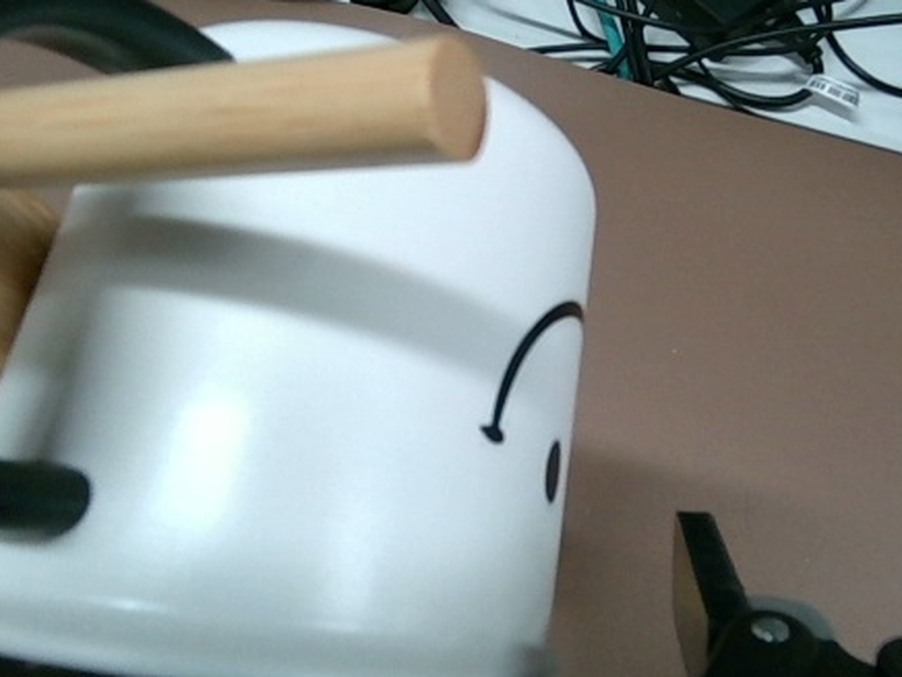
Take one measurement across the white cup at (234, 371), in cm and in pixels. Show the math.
True size ≈ 7.7 cm
Edge pixels: (13, 349), (571, 405)
Size in the image = √((571 − 13)² + (405 − 349)²) = 561 px
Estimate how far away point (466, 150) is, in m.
0.070
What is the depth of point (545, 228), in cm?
12.3
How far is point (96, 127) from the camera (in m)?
0.072
